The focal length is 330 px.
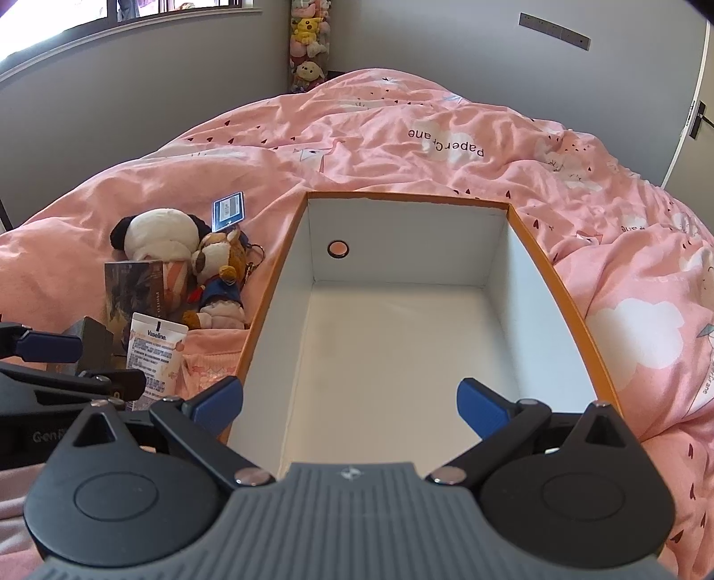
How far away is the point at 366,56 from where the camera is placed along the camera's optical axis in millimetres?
1783

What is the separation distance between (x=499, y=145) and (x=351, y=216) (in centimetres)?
51.6

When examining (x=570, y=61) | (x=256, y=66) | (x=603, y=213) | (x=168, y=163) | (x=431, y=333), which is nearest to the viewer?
(x=431, y=333)

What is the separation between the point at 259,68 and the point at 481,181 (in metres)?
1.84

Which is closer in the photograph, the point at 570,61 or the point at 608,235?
the point at 608,235

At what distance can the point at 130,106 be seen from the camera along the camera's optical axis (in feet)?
3.49

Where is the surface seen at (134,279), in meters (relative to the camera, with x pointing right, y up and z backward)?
(-0.189, 0.019, -0.250)

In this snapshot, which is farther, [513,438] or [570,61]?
[570,61]

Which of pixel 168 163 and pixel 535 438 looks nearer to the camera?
pixel 535 438

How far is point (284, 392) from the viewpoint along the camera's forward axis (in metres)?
0.27

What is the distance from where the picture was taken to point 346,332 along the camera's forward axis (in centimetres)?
34.4

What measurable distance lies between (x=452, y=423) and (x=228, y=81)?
199.6 cm

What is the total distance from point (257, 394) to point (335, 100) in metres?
0.85

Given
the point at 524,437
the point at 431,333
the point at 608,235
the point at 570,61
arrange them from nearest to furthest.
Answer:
the point at 524,437, the point at 431,333, the point at 608,235, the point at 570,61

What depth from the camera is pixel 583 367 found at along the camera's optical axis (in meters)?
0.18

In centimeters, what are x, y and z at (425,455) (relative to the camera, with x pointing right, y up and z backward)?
(6.2, -12.8, -25.1)

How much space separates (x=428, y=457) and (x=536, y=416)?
0.651ft

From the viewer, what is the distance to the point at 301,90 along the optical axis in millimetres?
1932

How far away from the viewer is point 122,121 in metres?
1.07

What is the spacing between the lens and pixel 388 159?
56.9 centimetres

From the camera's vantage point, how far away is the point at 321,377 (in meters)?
0.30

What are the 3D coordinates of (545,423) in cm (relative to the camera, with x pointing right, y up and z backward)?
(5.4, -3.4, -7.6)

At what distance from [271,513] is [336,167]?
1.850 feet
